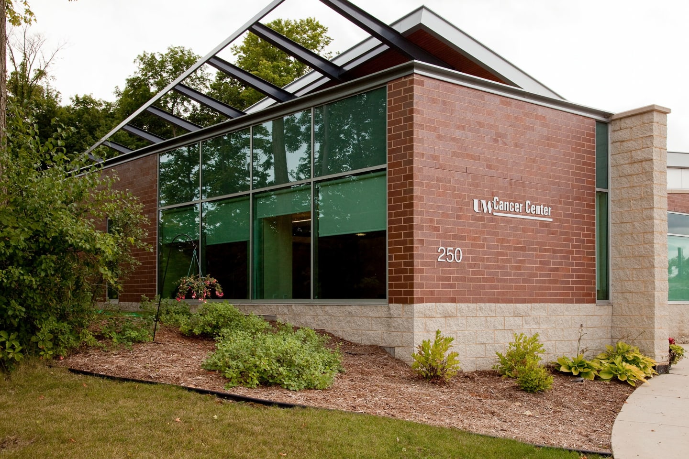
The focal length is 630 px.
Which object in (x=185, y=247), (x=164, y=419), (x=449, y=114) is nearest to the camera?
(x=164, y=419)

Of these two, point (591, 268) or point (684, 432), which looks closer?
point (684, 432)

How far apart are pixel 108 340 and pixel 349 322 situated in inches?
143

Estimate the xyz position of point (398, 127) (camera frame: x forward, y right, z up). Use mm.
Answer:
(9609, 825, 1544)

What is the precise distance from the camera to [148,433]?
18.2 feet

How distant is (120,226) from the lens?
12.0 m

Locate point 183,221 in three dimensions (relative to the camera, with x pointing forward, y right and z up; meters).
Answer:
(14.02, -3.58, 0.17)

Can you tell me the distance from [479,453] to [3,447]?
13.2 feet

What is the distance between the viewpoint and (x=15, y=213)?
26.2 feet

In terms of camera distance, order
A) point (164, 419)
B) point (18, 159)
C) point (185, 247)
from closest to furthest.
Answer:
point (164, 419), point (18, 159), point (185, 247)

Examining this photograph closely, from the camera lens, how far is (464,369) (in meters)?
9.55

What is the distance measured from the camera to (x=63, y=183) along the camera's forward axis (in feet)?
27.7

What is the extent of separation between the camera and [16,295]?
328 inches

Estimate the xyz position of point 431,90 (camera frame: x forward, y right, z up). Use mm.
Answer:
(9672, 1327, 2132)

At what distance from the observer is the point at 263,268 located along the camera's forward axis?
39.1 ft

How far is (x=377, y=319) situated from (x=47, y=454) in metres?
5.42

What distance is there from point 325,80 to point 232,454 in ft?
31.1

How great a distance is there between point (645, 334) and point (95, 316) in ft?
30.0

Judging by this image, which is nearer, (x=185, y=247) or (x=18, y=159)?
(x=18, y=159)

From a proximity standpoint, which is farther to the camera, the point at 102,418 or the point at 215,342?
the point at 215,342

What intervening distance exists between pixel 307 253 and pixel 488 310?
320 centimetres

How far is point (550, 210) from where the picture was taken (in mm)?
10797

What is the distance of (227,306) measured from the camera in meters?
10.4
